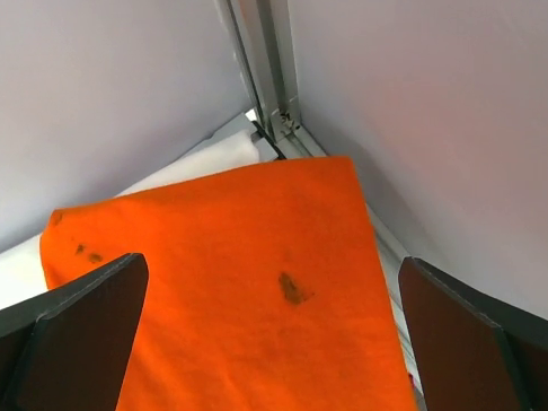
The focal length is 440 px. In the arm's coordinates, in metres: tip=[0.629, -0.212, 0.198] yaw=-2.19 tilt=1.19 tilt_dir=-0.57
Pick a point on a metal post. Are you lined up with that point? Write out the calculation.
Metal post: at (254, 47)
Spot straight below the gripper: (294, 305)
Gap right in the image ≈ -0.022 m
Gap up in the image ≈ 0.155 m
Image right, in the arm's axes = (cos(yaw), sin(yaw)) = (cos(-2.19), sin(-2.19)) = (-0.580, -0.814)
Image up, in the arm's axes = (-sin(yaw), cos(yaw)) = (0.814, -0.580)
Move = gap right × image right + gap up × image up = -0.022 × (-0.580, -0.814) + 0.155 × (0.814, -0.580) = (0.139, -0.072) m
New position = tip + move = (0.629, -0.212) + (0.139, -0.072) = (0.768, -0.284) m
Length of the move = √(0.139² + (-0.072)²) = 0.157 m
Lined up (within 0.02 m)? 0.157 ≥ 0.02, so no
